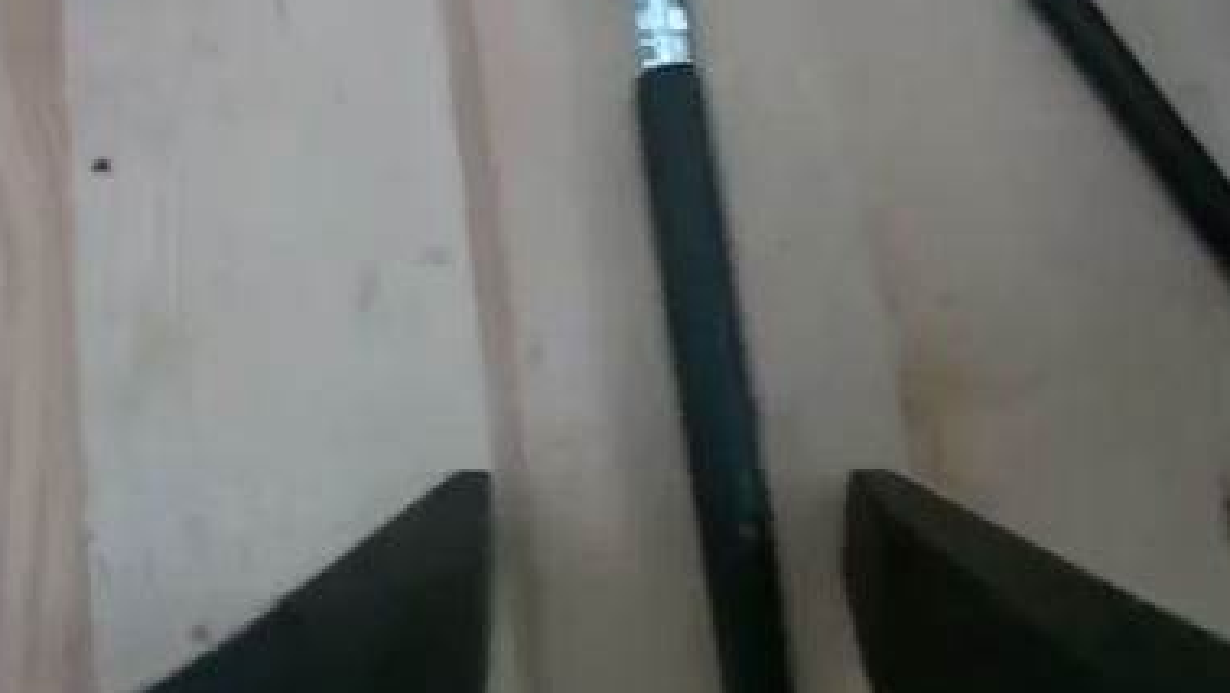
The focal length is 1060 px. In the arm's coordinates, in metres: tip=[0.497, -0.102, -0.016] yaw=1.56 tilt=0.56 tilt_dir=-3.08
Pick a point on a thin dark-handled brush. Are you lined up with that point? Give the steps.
Thin dark-handled brush: pixel (701, 392)
Where the gripper would land: (687, 519)
Gap right in the image ≈ 0.001 m
Gap up in the image ≈ 0.011 m
Image right, in the arm's axes = (cos(yaw), sin(yaw)) = (cos(1.56), sin(1.56)) = (0.011, 1.000)
Image up, in the arm's axes = (-sin(yaw), cos(yaw)) = (-1.000, 0.011)
Move = gap right · image right + gap up · image up = 0.001 · (0.011, 1.000) + 0.011 · (-1.000, 0.011) = (-0.011, 0.001) m
Target = tip + move = (0.497, -0.102) + (-0.011, 0.001) = (0.486, -0.101) m
Length of the move = √((-0.011)² + 0.001²) = 0.011 m
Lined up (within 0.02 m)? 0.011 < 0.02, so yes
